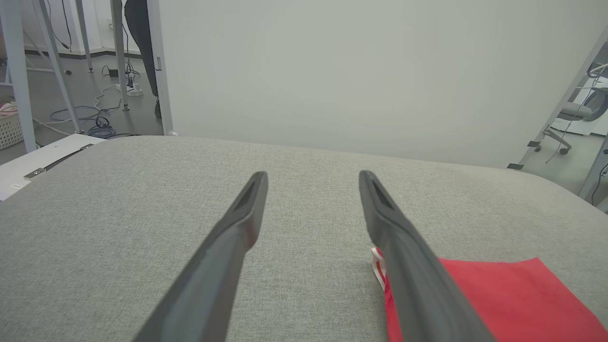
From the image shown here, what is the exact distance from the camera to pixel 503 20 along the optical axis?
561mm

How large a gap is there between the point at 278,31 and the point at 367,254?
55.0 centimetres

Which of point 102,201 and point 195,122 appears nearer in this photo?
point 102,201

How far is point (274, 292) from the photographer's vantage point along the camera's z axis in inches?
8.29

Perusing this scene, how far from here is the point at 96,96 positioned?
1.56m

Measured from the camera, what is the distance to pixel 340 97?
663 mm

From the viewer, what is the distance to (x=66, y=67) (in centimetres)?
201.1

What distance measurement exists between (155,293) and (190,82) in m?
0.58

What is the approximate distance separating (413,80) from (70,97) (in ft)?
4.79

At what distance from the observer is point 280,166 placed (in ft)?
1.27

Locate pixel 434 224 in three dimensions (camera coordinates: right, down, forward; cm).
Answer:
(18.1, 8.6, 31.6)

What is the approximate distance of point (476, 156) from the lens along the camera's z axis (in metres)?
0.78

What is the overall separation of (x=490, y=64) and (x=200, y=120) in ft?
2.77

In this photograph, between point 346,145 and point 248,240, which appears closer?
point 248,240

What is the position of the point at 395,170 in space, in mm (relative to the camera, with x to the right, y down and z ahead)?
(178, 14, 446)

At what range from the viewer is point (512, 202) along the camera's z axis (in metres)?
0.41

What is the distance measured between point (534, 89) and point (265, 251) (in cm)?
89.2

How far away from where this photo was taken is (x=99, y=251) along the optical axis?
0.717 feet

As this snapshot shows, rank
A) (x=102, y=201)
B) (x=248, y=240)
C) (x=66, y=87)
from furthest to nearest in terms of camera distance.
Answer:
1. (x=66, y=87)
2. (x=102, y=201)
3. (x=248, y=240)

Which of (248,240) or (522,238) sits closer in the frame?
(248,240)

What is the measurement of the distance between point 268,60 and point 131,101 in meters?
1.44

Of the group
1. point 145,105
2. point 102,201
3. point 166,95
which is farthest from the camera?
point 145,105

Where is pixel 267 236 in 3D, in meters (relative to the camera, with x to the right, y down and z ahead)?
(-0.041, 0.083, 0.261)
